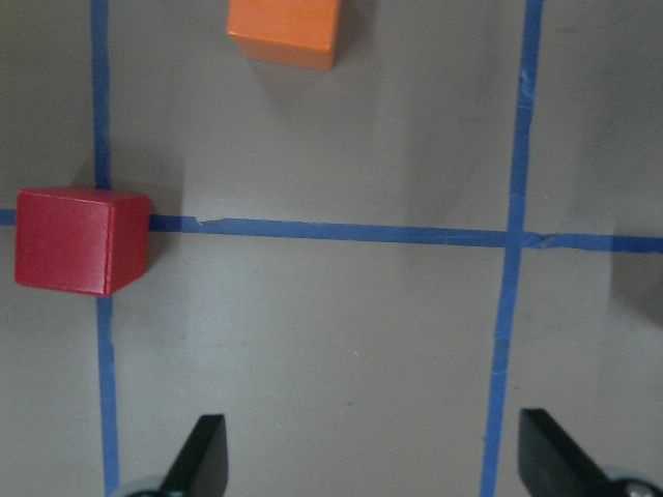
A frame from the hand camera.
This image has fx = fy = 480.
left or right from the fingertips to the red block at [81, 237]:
Left.
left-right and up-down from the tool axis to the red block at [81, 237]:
Left 13.8cm; up 5.7cm.
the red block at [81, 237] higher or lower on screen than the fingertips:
Higher.
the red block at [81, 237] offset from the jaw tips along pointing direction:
8.5cm.
